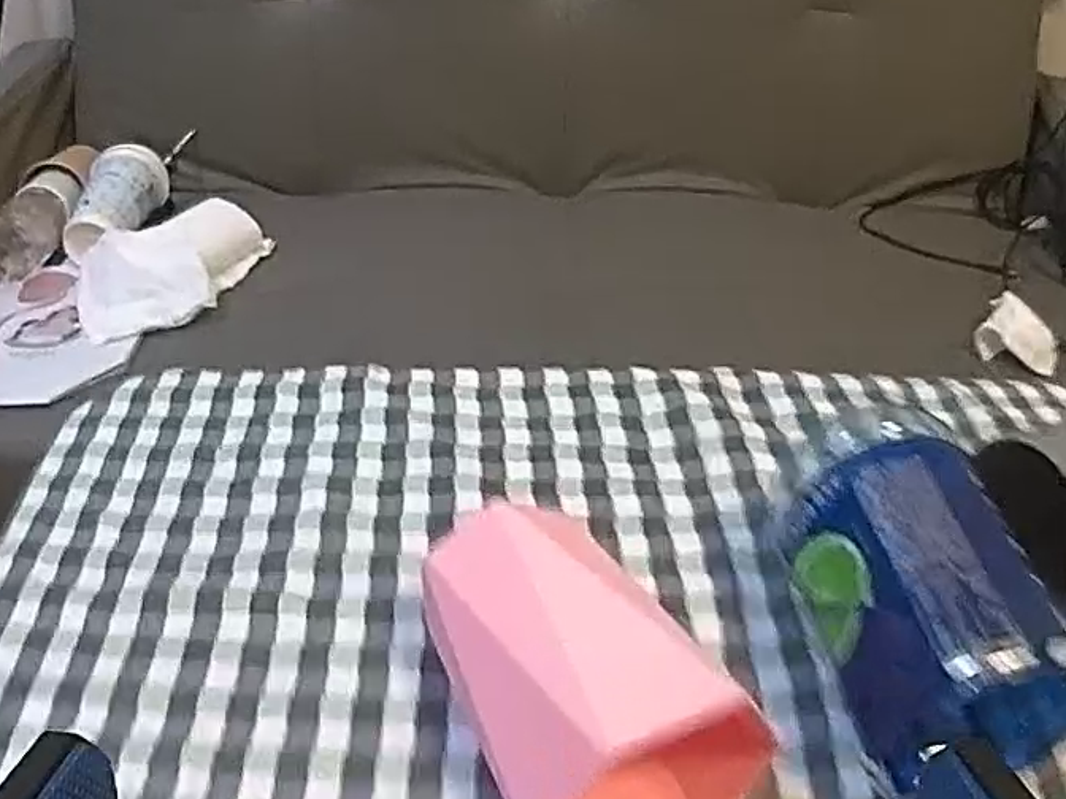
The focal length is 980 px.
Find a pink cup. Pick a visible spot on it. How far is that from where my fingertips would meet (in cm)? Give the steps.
Where the fingertips would meet: at (511, 723), depth ≈ 13.1 cm
Pink cup: at (614, 737), depth ≈ 20.3 cm
Forward = object depth − fingertip depth = 20.3 − 13.1 = 7.2 cm
Right of the fingertips ≈ 2.2 cm
Down from the fingertips ≈ 2.3 cm
Distance = √(forward² + right² + down²) = √(7.2² + 2.2² + 2.3²) = 7.9 cm
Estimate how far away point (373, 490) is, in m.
0.356
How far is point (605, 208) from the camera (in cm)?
103.5
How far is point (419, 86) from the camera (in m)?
1.023
